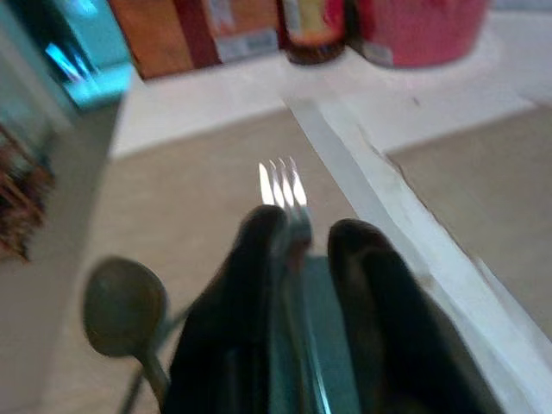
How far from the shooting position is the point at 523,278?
0.164 meters

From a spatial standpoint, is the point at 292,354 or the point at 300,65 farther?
the point at 300,65

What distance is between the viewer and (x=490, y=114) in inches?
9.82

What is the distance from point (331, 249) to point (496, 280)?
112 millimetres

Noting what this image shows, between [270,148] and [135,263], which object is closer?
[135,263]

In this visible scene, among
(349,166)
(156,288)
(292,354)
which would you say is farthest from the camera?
(349,166)

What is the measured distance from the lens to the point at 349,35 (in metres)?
0.350

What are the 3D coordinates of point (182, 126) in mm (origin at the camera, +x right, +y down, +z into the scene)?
(-88, -71, 313)

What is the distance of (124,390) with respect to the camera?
161 mm

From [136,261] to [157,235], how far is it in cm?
2.2

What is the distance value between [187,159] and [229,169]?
4.1cm

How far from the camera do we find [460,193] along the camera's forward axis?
0.672ft

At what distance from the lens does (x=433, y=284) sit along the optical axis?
170 mm

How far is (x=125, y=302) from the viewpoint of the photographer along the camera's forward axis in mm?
188

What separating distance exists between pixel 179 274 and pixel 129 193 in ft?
0.308

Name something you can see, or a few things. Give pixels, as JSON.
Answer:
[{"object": "fork", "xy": [281, 185]}]

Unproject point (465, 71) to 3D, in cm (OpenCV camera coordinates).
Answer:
(15.7, -11.4, 29.6)

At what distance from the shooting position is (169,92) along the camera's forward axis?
1.206 ft
